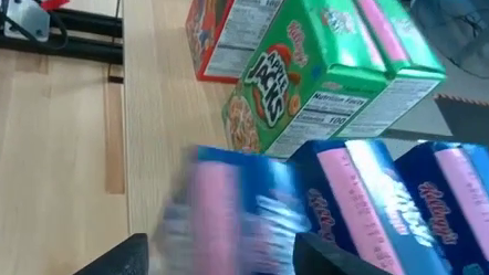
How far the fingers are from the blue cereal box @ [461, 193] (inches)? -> 4.8 inches
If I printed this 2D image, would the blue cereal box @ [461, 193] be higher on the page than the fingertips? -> yes
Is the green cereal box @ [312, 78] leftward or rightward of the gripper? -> right
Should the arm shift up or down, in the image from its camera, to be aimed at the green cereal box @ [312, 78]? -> up
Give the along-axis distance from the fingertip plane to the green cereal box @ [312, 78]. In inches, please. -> 4.1 inches
